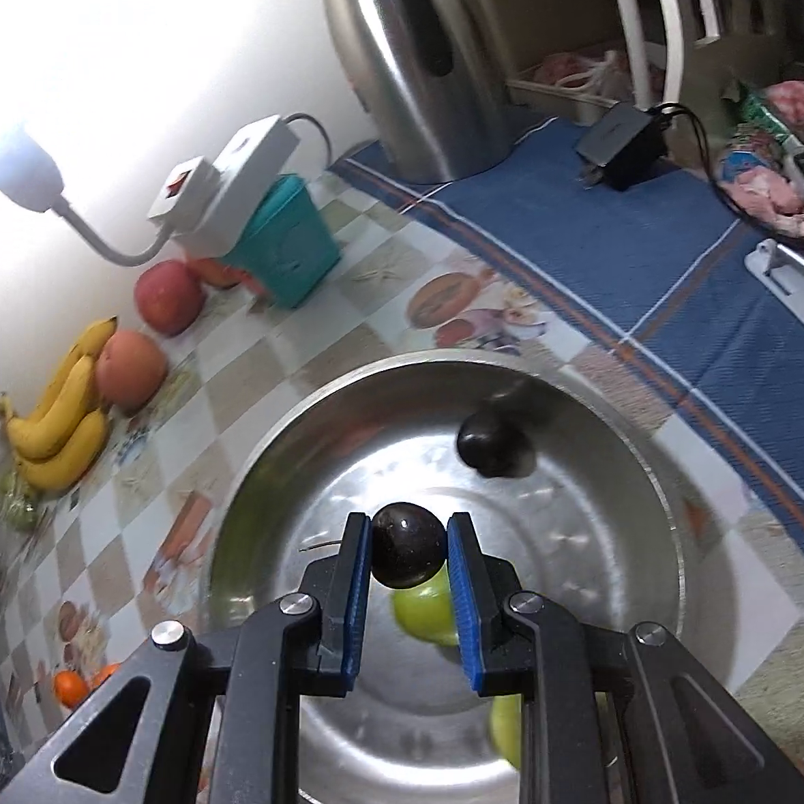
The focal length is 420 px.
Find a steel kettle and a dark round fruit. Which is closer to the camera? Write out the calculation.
Steel kettle: pixel (413, 65), depth ≈ 24.5 cm
Dark round fruit: pixel (408, 544), depth ≈ 12.0 cm
Depths: 12.0 < 24.5
Closer to the camera: dark round fruit
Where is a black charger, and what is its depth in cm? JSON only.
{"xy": [624, 144], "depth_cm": 22.5}
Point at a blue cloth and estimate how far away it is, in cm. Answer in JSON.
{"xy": [645, 256], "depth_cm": 22.5}
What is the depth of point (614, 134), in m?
0.23
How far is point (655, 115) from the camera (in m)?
0.21
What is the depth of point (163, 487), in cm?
28.5
